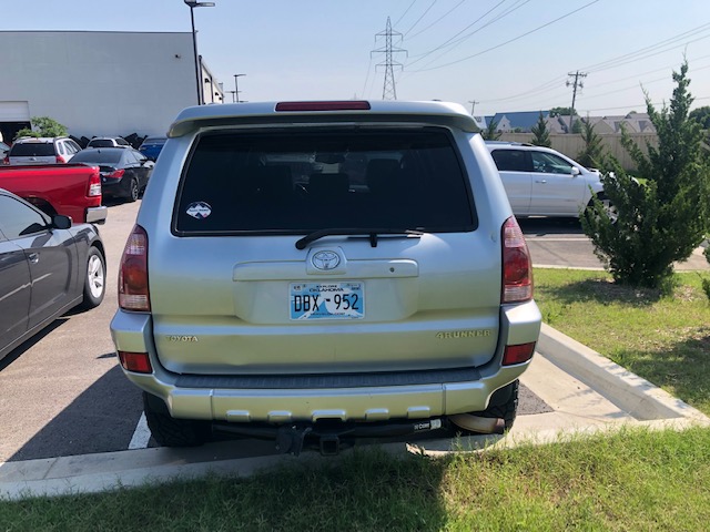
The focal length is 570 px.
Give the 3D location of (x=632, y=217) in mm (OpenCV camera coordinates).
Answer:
(3311, -575, 6785)

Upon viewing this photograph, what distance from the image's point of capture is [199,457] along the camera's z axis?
3377mm

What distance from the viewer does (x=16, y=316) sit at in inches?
180

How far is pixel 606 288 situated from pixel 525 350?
15.1 feet

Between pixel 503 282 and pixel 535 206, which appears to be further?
pixel 535 206

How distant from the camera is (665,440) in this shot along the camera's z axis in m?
3.26

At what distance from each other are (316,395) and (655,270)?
218 inches

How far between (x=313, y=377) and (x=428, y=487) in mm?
895

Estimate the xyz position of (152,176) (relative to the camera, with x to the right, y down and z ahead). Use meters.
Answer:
(-1.01, -0.45, 2.84)

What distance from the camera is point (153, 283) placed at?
2.61 meters

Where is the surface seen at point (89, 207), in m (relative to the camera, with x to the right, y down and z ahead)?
(-4.55, -1.00, 9.74)

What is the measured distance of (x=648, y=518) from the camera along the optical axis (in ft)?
8.86

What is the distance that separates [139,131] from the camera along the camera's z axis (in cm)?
3947

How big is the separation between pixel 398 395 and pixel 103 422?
233 centimetres

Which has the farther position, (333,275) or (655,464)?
(655,464)

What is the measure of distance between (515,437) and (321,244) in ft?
5.87

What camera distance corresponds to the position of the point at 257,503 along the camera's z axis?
2.83 metres

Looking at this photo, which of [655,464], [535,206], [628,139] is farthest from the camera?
[535,206]

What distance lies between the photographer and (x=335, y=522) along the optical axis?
2.71 meters

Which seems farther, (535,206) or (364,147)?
(535,206)

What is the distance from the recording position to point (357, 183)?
288 cm

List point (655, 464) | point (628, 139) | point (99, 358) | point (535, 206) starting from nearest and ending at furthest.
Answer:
point (655, 464) < point (99, 358) < point (628, 139) < point (535, 206)

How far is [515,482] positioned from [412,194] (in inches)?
62.7
